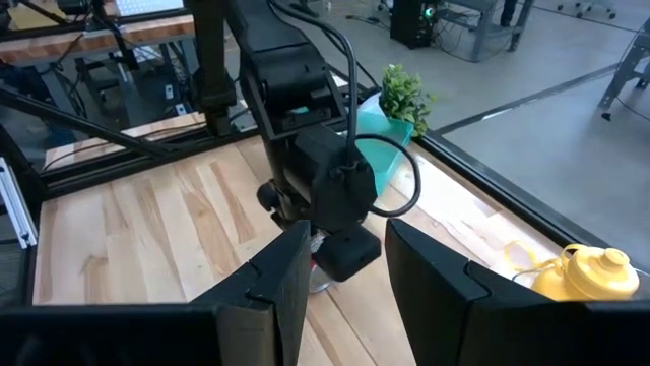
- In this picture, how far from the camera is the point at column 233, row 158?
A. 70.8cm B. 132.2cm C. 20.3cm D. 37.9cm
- A. 70.8cm
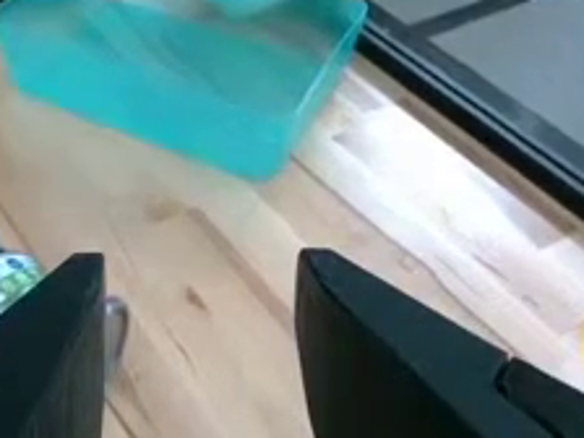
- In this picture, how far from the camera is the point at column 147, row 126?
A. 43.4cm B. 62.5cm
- B. 62.5cm
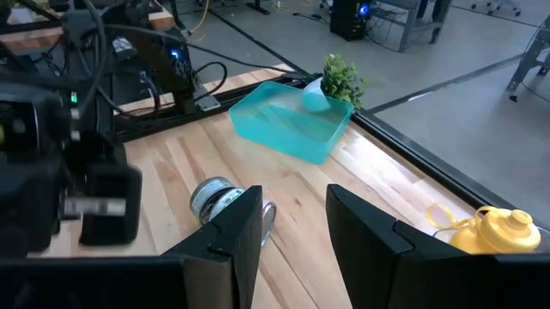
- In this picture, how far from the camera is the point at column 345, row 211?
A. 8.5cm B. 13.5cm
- A. 8.5cm
